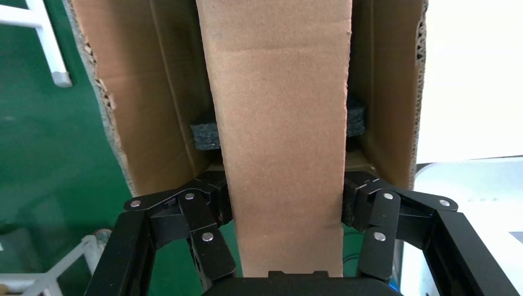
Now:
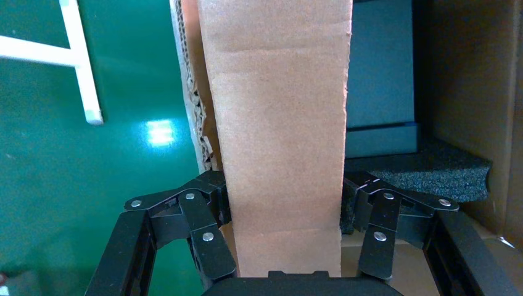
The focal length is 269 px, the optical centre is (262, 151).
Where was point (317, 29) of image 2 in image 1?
moved
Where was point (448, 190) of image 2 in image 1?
hidden
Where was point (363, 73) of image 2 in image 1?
hidden
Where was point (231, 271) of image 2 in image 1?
on the gripper
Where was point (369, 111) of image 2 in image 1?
hidden
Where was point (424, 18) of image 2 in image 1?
out of view
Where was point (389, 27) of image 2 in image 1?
out of view
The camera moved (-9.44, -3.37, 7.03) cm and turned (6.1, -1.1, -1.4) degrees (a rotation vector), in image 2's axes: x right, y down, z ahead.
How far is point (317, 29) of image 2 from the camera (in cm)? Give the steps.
Match in image 1: it moved, so can't triangulate
Depth by eye ≈ 10.1 cm
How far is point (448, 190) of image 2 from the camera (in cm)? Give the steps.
Match in image 1: hidden, so can't triangulate
Depth by eye ≈ 31.2 cm
